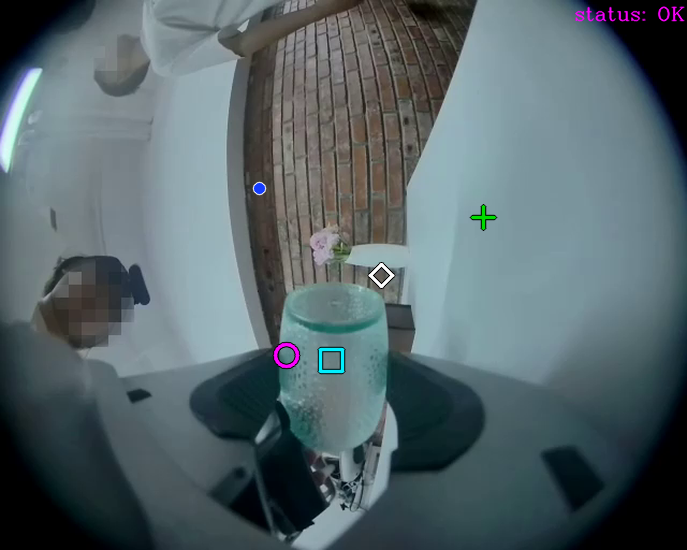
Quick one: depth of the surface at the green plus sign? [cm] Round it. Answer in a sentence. Relative to the camera, the surface at the green plus sign sits at a depth of 8cm.
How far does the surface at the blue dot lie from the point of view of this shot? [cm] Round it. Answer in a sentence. From the lens, the surface at the blue dot is about 63cm away.
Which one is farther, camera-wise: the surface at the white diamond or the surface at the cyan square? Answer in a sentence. Of the surface at the white diamond and the surface at the cyan square, the more remote from the camera is the surface at the white diamond.
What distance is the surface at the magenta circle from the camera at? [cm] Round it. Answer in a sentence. The camera sees the surface at the magenta circle at a depth of 6cm.
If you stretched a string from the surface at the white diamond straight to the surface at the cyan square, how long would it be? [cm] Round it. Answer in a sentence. As the crow flies, the surface at the white diamond to the surface at the cyan square is 55cm.
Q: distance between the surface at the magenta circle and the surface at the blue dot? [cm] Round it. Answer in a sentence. Going straight from the surface at the magenta circle to the surface at the blue dot covers 78cm.
